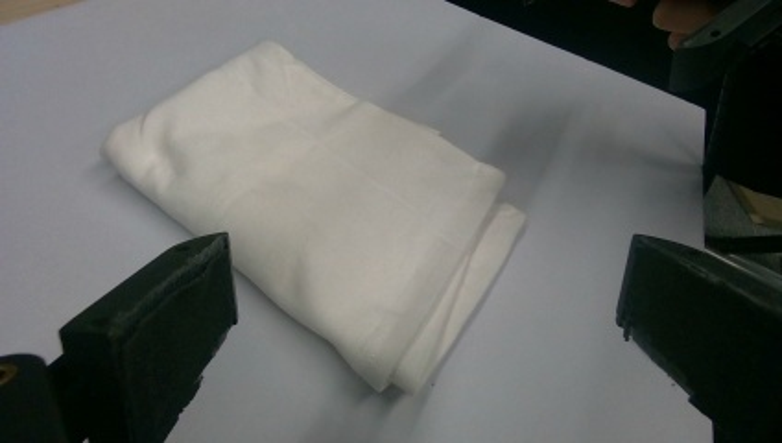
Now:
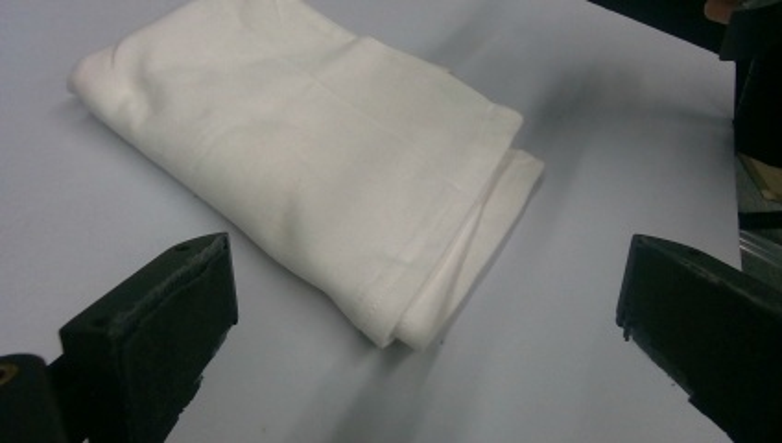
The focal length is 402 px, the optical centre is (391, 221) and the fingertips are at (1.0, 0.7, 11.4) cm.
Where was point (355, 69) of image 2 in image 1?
[355, 132]
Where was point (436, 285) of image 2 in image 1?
[427, 332]
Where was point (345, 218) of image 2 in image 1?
[347, 274]
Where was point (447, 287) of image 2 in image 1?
[437, 334]
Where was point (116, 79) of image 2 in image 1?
[143, 146]
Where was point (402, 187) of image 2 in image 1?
[398, 243]
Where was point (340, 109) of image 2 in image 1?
[342, 170]
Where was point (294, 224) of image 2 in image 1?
[302, 280]
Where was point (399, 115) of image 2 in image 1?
[394, 175]
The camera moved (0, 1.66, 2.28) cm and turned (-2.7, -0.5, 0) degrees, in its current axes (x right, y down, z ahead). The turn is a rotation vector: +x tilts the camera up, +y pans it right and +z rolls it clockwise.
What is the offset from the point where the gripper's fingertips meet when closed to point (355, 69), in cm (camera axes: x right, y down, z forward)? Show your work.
In image 1: (355, 132)
Lens distortion: small
With the camera's turn undone = (355, 132) rotated by (2.7, 0.5, 0) degrees = (358, 112)
Parallax in y = 112 - 69 = 43 px
Pixels from centre = 112 - 221 = -109 px
Depth = (focal length * move down - pixels from centre * move ahead) / parallax = (402 * 1.66 - (-109) * 2.28) / 43 = (667.32 - (-248.52)) / 43 = 915.84 / 43 = 21.3 cm
Right of the camera = (x - centre x) * depth / focal length = (355 - 391) * 21.3 / 402 = -1.9 cm
Down from the camera = (y - centre y) * depth / focal length = (69 - 221) * 21.3 / 402 = -8.1 cm
From the fingertips = (right, down, depth) - fingertips = (-1.9, -8.1, 21.3) - (1.0, 0.7, 11.4) = (-2.9, -8.8, 9.9) cm
Would closing now pinch that exact spot? no
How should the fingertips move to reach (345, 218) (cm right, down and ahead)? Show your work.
In image 1: (347, 274)
Lens distortion: small
With the camera's turn undone = (347, 274) rotated by (2.7, 0.5, 0) degrees = (351, 255)
Parallax in y = 255 - 218 = 37 px
Pixels from centre = 255 - 221 = 34 px
Depth = (focal length * move down - pixels from centre * move ahead) / parallax = (402 * 1.66 - 34 * 2.28) / 37 = (667.32 - 77.52) / 37 = 589.8 / 37 = 15.9 cm
Right of the camera = (x - centre x) * depth / focal length = (345 - 391) * 15.9 / 402 = -1.8 cm
Down from the camera = (y - centre y) * depth / focal length = (218 - 221) * 15.9 / 402 = -0.1 cm
From the fingertips = (right, down, depth) - fingertips = (-1.8, -0.1, 15.9) - (1.0, 0.7, 11.4) = (-2.8, -0.8, 4.5) cm
Would closing now pinch that exact spot? no
